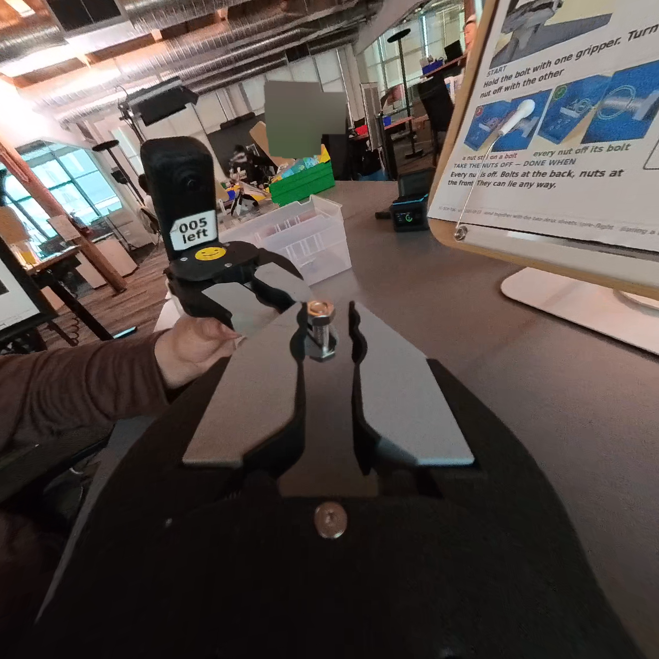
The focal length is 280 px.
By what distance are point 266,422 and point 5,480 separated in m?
0.606

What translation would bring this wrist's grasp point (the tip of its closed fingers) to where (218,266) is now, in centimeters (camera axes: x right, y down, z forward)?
(-8.8, -3.7, 6.9)

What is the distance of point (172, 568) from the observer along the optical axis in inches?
1.72

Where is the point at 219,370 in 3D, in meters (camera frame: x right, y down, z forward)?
(-0.035, 0.013, 0.089)

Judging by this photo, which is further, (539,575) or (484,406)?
(484,406)

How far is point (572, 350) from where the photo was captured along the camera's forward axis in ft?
0.710

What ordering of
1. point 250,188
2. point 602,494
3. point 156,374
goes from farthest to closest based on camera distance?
point 250,188
point 156,374
point 602,494

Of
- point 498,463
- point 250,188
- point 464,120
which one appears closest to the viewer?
point 498,463

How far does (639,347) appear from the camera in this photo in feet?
0.656

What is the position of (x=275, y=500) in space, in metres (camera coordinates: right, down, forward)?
(-0.010, 0.032, 0.052)

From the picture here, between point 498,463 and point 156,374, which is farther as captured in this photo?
point 156,374

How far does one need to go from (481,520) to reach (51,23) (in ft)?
17.087

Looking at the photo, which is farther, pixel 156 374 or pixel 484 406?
pixel 156 374

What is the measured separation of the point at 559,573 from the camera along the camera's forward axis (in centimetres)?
4.7

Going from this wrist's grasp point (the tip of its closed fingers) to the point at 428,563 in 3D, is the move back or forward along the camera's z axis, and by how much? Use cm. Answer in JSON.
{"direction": "back", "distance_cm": 10.8}

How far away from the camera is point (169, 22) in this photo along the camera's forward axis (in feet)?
11.084

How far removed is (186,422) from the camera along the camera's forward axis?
0.072 m

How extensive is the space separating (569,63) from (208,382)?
0.922ft

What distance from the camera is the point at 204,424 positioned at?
72 millimetres

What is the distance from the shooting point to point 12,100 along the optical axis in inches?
154.89

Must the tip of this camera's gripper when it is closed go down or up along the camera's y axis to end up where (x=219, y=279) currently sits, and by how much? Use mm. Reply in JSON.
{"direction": "up", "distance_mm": 26}

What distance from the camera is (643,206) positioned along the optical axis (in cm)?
14.5

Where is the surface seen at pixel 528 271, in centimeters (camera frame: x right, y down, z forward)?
(22.0, -6.4, 30.7)

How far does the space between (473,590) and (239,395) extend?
65 mm

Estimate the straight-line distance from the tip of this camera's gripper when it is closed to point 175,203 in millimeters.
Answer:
149

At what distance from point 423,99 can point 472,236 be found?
9.102 ft

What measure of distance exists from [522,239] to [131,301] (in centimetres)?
462.9
